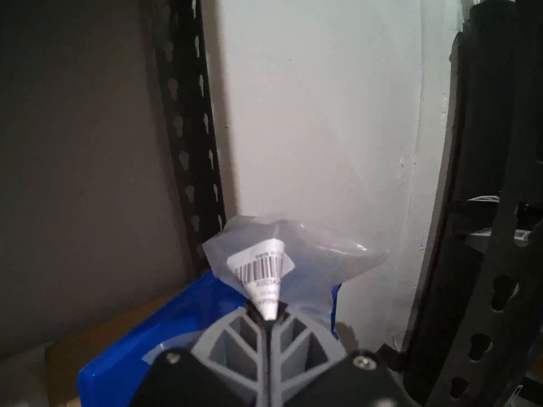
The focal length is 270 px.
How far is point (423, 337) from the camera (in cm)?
87.5
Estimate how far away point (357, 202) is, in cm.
59.7
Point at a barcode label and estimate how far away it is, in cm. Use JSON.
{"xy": [264, 267], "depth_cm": 11.6}
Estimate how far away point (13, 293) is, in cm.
22.3
